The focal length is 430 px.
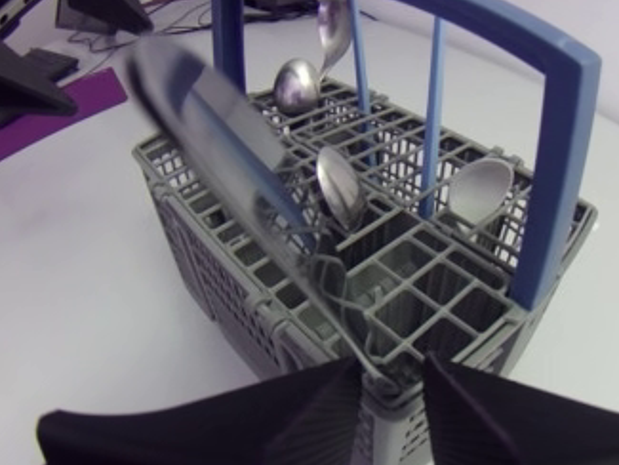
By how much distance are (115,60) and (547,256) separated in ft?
3.15

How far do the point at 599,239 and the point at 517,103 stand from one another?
284 mm

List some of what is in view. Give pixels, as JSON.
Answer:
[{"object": "knife", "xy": [218, 122]}]

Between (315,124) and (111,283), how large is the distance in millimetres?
216

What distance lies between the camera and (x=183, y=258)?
0.26 meters

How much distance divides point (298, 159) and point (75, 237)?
0.29 metres

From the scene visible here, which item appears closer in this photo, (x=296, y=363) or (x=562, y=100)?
(x=562, y=100)

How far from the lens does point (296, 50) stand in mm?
732

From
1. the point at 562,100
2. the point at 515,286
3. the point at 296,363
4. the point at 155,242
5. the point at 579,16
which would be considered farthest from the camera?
the point at 579,16

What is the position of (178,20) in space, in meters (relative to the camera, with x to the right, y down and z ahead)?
(-0.387, -0.578, 1.062)

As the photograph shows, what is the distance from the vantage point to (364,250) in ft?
0.56

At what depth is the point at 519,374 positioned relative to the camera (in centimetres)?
24.0

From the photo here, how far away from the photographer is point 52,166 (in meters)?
0.50

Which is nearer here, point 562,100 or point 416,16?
point 562,100

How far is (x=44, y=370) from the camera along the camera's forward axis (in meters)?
0.27

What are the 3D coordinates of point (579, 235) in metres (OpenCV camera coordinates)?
(0.117, 0.000, 0.163)

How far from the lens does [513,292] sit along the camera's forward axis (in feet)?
0.44

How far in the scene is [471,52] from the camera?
27.62 inches
